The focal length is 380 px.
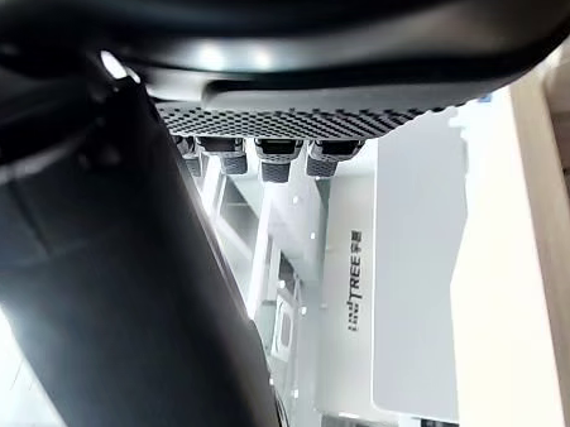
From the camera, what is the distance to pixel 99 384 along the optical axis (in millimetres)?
56

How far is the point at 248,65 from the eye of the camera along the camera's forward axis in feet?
0.181

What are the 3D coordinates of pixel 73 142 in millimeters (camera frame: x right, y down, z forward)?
(-28, -9, 48)

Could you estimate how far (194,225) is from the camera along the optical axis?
0.197ft

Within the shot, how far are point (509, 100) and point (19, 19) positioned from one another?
8.18 inches

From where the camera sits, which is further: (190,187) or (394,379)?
(394,379)

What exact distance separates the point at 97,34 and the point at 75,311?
0.038 meters

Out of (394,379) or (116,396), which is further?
(394,379)

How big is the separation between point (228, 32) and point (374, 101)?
0.091 feet

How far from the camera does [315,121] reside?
8.1 cm

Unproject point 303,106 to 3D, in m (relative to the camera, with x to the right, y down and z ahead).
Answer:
(0.003, -0.019, 0.068)

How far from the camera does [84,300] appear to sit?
5.2 cm

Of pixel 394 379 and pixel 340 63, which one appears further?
pixel 394 379

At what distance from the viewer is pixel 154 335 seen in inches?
2.17

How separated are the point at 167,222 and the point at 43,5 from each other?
3.1cm

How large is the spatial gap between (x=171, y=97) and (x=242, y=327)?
0.042m

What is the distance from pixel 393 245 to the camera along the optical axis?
3.079 feet

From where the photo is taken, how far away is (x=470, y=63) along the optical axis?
56 millimetres

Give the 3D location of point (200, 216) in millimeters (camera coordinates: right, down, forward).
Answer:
(-14, 0, 63)

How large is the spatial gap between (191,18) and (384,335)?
0.936m

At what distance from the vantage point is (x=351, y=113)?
73 mm
